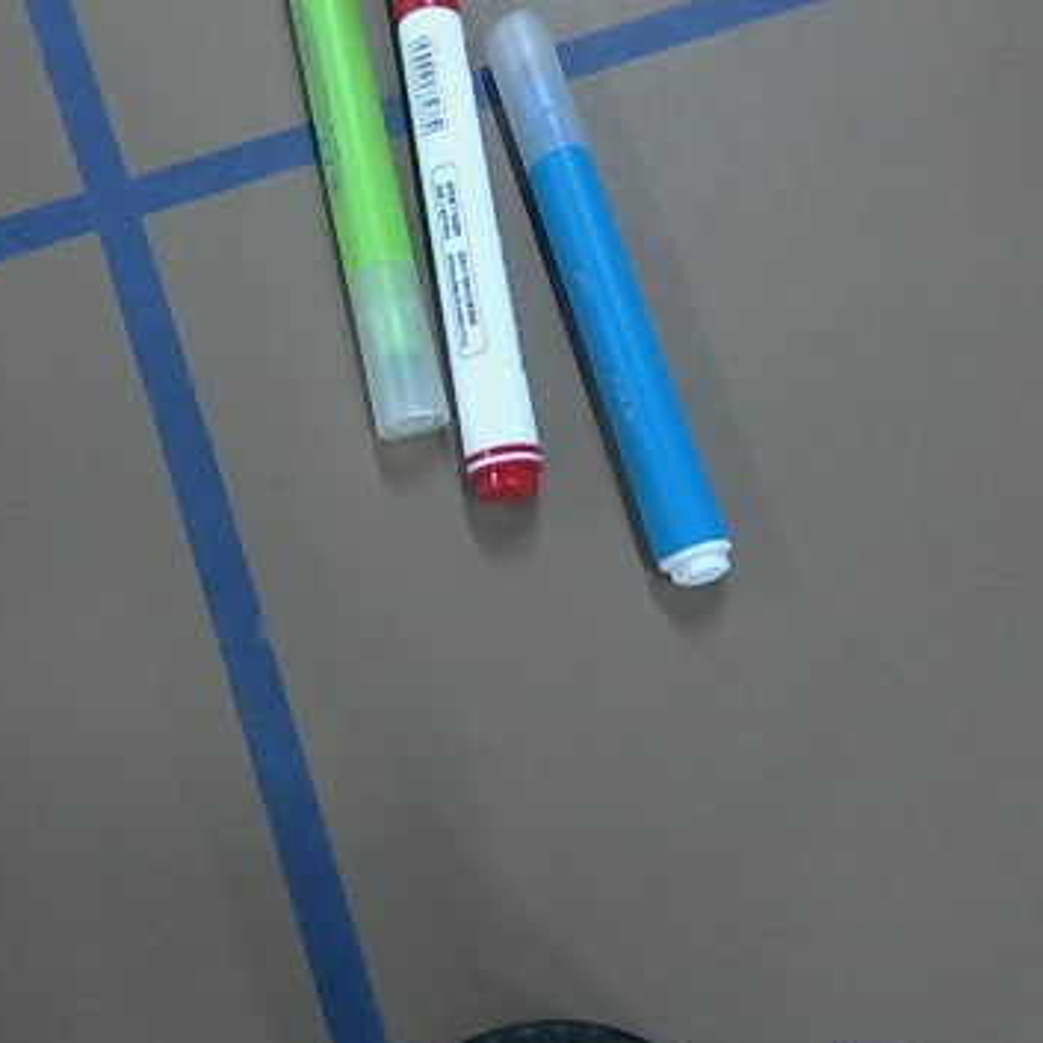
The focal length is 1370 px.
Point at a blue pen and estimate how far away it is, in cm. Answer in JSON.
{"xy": [681, 512], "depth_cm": 27.4}
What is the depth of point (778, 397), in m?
0.296
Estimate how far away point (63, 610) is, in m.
0.277
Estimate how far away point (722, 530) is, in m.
0.275
